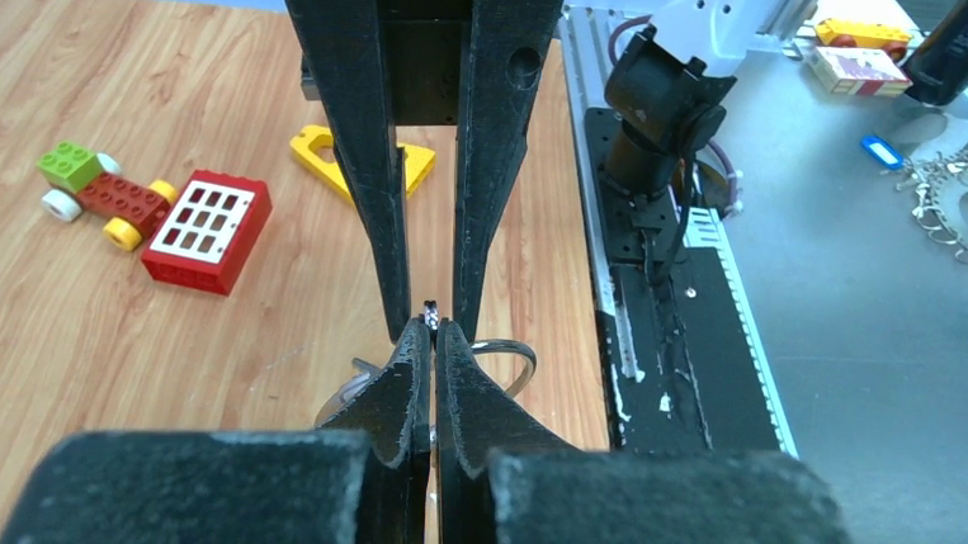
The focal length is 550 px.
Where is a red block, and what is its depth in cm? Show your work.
Pixel: (196, 252)
Endpoints: (180, 284), (234, 177)
Apparent span = √((234 − 180)² + (284 − 177)²) = 120 px
Actual span ≈ 9.9 cm
Depth = focal length × actual span ÷ apparent span = 550 × 9.9 ÷ 120 = 45.4 cm
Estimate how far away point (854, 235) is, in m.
0.520
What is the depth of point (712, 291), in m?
0.467
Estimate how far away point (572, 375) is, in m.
0.417
